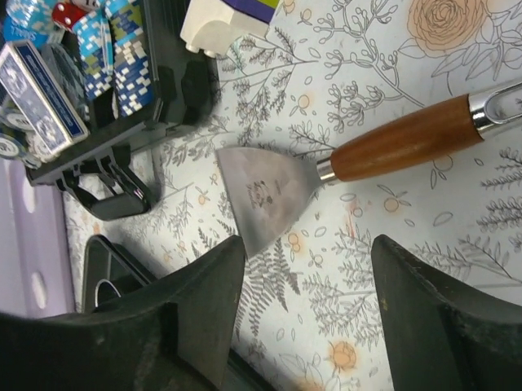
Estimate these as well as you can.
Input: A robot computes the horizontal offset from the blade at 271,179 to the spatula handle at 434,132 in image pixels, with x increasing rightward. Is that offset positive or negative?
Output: positive
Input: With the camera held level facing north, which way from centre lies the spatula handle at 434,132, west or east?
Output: east
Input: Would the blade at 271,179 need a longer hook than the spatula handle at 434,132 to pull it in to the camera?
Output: yes
